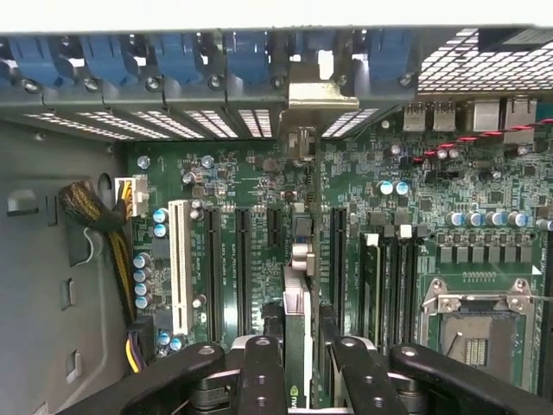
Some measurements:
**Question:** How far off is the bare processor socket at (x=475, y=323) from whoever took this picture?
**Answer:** 0.226 m

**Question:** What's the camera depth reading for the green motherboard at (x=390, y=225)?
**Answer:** 0.207 m

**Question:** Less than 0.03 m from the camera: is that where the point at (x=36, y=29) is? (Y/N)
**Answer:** N

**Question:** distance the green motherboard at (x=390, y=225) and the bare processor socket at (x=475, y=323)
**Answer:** 0.095 m

